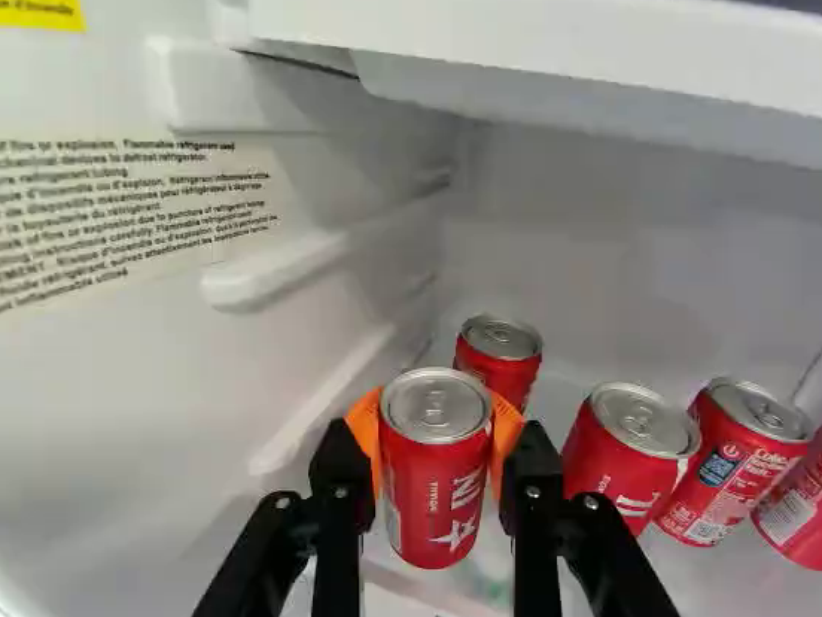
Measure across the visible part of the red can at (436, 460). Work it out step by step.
True span ~ 11.0 cm
Edges: (436, 368), (436, 568)
Span in pixels = 568 - 368 = 200 px
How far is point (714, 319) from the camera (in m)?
0.324
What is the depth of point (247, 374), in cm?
13.9
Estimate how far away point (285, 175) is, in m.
0.130
